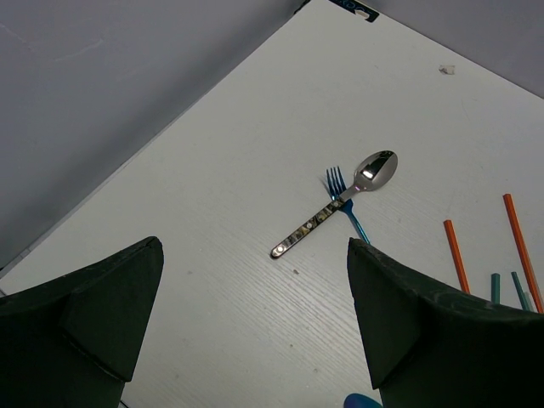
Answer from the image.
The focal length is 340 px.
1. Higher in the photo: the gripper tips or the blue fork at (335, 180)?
The blue fork at (335, 180).
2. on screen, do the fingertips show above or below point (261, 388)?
Above.
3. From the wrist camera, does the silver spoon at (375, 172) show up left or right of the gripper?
Right.
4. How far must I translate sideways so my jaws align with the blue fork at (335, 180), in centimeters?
Right: 9.5 centimeters.
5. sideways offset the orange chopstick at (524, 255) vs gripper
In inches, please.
Right: 13.1 inches.
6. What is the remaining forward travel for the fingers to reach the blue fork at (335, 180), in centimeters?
22.4 centimeters.
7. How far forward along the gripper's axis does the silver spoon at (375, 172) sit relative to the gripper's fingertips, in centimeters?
22.6 centimeters.
